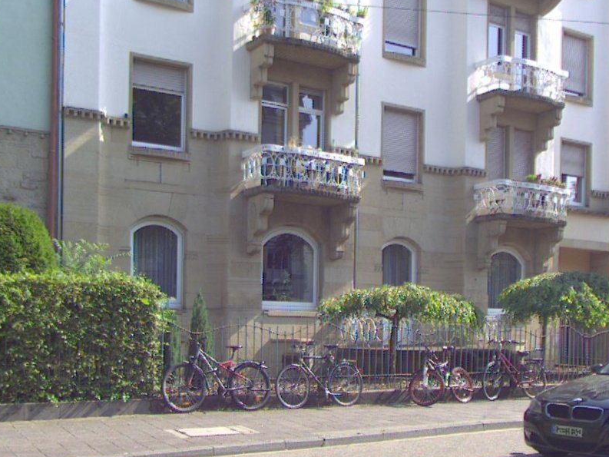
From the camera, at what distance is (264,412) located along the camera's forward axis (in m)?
11.1

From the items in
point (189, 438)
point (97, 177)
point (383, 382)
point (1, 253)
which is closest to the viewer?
point (189, 438)

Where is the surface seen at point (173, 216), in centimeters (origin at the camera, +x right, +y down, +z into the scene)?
(-315, -28, 1811)

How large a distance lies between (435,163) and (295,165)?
16.9 feet

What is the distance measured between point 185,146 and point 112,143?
1.84 meters

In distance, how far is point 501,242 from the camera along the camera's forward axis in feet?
78.2

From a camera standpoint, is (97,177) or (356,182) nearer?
(97,177)

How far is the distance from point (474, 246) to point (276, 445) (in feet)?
49.0

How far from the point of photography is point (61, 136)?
54.2 feet

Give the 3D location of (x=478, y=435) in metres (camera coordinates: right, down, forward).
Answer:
(2.32, 2.68, 10.14)

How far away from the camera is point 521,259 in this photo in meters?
24.2

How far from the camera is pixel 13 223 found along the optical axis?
1123 cm

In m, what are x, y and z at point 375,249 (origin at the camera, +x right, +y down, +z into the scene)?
(1.93, 0.58, 21.35)

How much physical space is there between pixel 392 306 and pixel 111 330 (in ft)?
27.2

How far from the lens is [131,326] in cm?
1114

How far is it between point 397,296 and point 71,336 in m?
7.58

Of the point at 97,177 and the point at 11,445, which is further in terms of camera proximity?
the point at 97,177

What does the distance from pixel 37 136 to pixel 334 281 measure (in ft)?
27.0

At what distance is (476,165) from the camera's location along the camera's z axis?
23102mm

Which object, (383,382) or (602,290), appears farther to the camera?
(602,290)

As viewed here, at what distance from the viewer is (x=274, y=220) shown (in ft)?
63.2

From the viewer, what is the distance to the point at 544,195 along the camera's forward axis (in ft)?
76.2

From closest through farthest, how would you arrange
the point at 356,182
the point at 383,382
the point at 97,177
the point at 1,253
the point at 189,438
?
the point at 189,438 → the point at 1,253 → the point at 383,382 → the point at 97,177 → the point at 356,182
